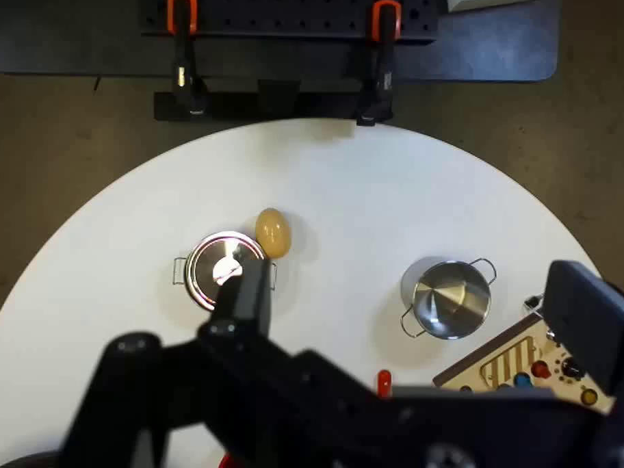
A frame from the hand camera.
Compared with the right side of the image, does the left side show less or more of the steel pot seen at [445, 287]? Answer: less
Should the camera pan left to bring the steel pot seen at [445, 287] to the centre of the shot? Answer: no
